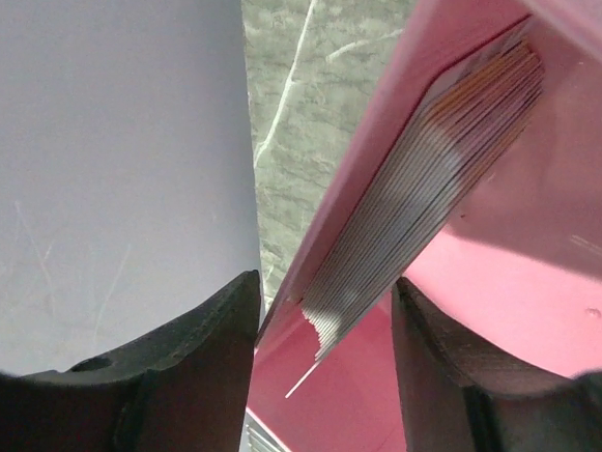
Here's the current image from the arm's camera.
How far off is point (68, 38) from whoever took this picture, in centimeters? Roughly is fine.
16
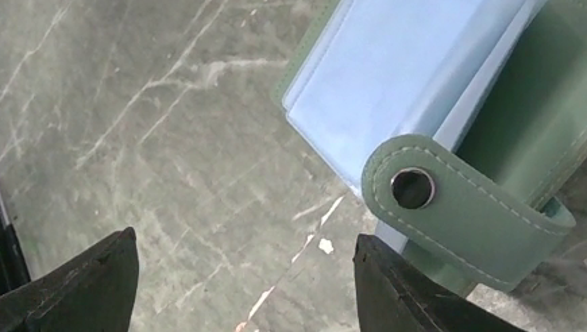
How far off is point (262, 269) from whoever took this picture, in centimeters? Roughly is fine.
28
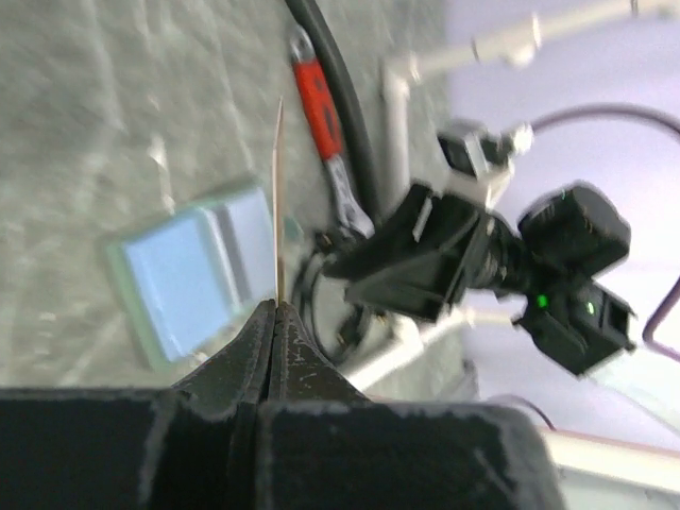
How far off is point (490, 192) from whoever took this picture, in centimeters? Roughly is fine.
38
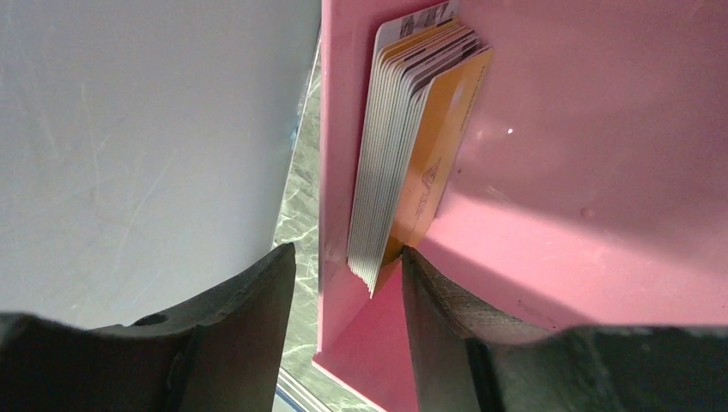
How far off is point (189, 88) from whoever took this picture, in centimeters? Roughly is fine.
16
